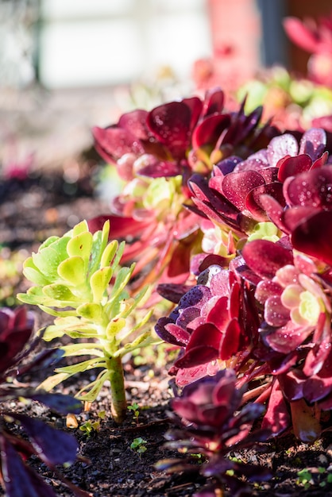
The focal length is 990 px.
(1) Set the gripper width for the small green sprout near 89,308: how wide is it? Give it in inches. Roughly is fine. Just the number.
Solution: 3
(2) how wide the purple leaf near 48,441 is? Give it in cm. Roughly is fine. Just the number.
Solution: 2
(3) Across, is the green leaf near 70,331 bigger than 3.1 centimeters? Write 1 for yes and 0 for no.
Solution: 0
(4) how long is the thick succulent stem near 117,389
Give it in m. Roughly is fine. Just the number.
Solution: 0.05
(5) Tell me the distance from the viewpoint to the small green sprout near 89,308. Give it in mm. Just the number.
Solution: 690
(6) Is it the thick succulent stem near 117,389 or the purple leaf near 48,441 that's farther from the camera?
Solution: thick succulent stem
